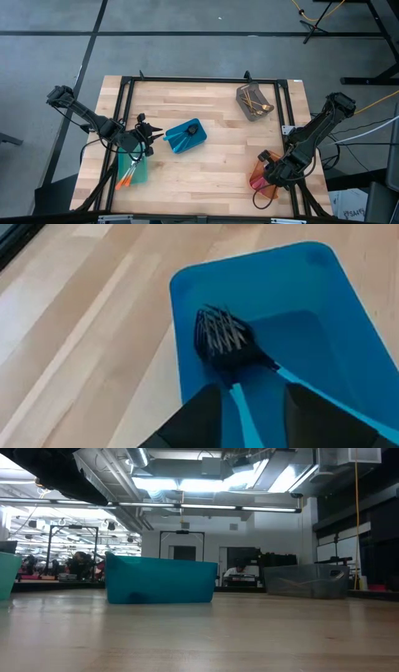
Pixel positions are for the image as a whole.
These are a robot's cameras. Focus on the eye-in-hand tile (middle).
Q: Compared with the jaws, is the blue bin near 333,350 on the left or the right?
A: right
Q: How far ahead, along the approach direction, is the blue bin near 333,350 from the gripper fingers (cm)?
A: 20
